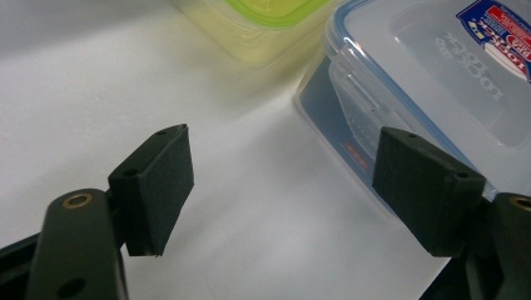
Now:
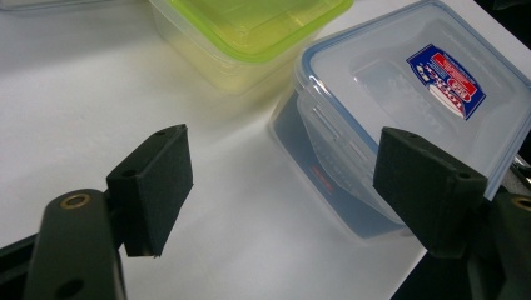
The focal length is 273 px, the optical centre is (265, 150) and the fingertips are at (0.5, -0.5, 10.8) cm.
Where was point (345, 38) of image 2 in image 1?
out of view
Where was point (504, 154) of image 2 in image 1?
out of view
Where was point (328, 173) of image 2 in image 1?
[364, 148]
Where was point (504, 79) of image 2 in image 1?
out of view
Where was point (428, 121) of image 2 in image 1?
[485, 86]
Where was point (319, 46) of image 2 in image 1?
[354, 4]
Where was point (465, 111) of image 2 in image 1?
[528, 73]
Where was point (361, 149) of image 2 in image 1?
[405, 119]
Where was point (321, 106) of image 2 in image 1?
[357, 72]
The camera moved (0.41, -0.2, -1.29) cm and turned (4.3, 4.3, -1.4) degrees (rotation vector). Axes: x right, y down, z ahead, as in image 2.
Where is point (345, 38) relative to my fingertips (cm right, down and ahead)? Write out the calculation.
Match in image 1: out of view, so can't triangulate
Depth by eye ≈ 16.0 cm
Right of the camera = (x - centre x) × depth / focal length = (345 - 265) × 16.0 / 273 = 4.7 cm
Down from the camera = (y - centre y) × depth / focal length = (38 - 150) × 16.0 / 273 = -6.6 cm
Offset = (right, down, depth) - fingertips = (4.7, -6.6, 16.0) - (0.5, -0.5, 10.8) = (4.2, -6.1, 5.2) cm
Between the fingers? no
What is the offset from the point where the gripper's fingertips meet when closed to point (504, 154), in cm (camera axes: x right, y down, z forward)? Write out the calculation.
Match in image 1: out of view, so can't triangulate
Depth by eye ≈ 16.0 cm
Right of the camera = (x - centre x) × depth / focal length = (504 - 265) × 16.0 / 273 = 14.0 cm
Down from the camera = (y - centre y) × depth / focal length = (154 - 150) × 16.0 / 273 = 0.2 cm
Offset = (right, down, depth) - fingertips = (14.0, 0.2, 16.0) - (0.5, -0.5, 10.8) = (13.5, 0.7, 5.2) cm
Between the fingers? no
